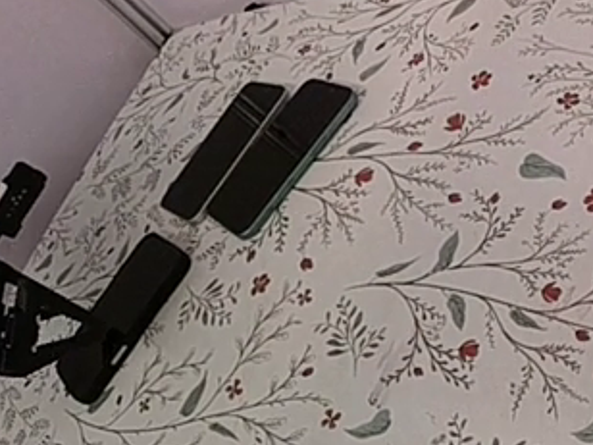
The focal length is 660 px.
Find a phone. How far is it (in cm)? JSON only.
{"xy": [309, 122], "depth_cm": 50.2}
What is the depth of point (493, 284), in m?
0.337
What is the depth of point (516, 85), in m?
0.389
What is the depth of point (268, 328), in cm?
43.6
